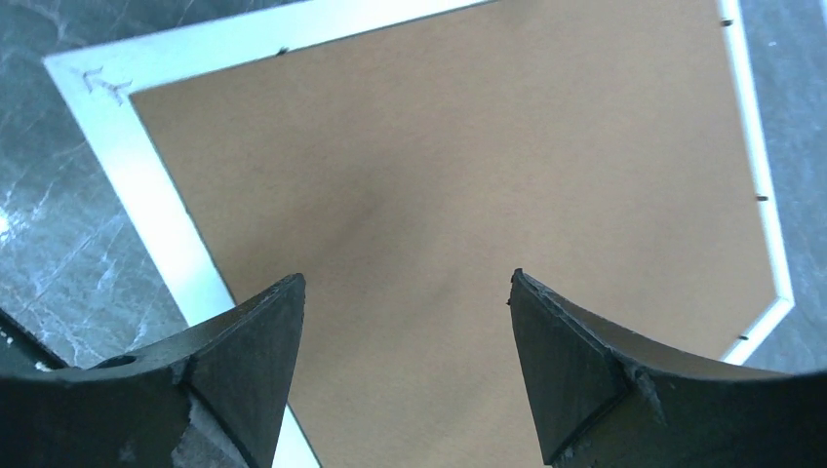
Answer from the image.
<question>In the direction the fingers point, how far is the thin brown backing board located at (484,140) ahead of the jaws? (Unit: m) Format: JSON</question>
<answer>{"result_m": 0.10}</answer>
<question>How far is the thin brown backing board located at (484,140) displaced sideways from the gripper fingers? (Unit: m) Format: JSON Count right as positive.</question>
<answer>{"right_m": 0.04}</answer>
